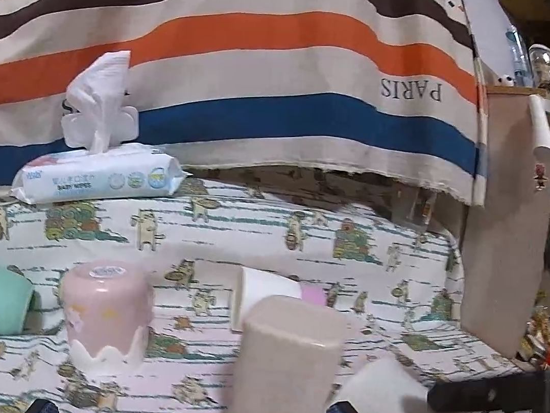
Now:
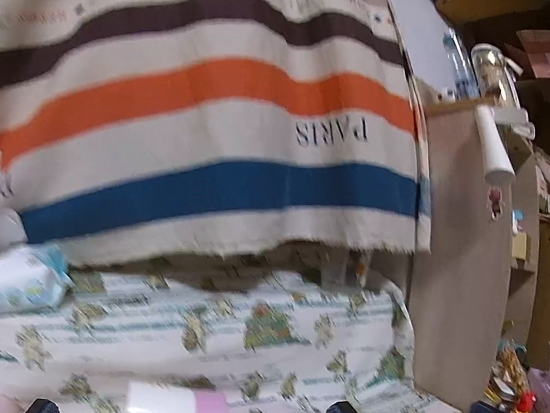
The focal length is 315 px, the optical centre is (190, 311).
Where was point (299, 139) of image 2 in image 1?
[383, 92]
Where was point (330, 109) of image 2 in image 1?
[410, 72]
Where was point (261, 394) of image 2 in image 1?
[338, 305]
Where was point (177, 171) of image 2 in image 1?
[286, 97]
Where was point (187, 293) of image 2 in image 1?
[284, 203]
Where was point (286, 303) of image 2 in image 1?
[367, 225]
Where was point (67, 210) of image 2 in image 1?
[181, 117]
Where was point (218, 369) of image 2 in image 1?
[309, 273]
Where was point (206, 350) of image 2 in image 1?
[303, 251]
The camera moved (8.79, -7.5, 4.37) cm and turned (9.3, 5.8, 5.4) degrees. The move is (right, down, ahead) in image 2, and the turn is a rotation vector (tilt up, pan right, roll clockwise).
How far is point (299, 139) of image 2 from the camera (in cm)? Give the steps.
Same point in image 1: (383, 92)
Lens distortion: too large to triangulate
Depth ~ 39.7 cm
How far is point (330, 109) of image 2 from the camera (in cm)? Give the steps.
Same point in image 1: (410, 72)
Lens distortion: too large to triangulate
Depth ~ 35.3 cm
